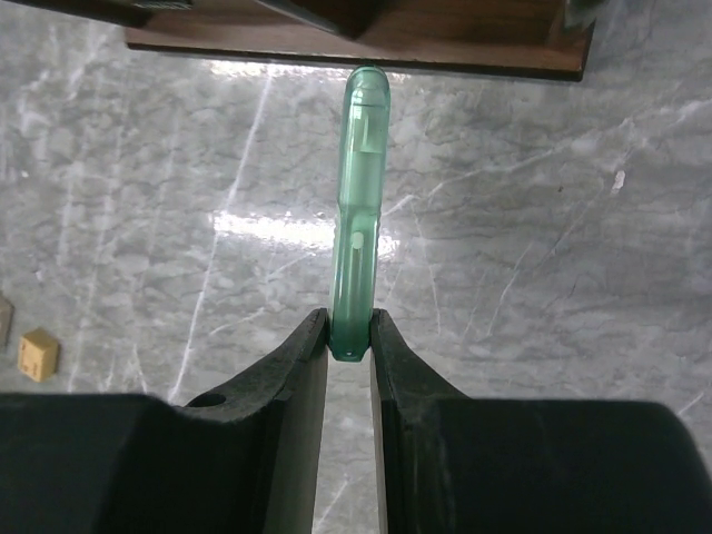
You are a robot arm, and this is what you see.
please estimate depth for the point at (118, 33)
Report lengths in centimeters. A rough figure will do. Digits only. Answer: 22
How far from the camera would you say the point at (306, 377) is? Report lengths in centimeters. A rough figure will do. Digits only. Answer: 9
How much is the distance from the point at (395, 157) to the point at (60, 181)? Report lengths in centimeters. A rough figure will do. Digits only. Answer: 21
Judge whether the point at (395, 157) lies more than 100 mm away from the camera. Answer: yes
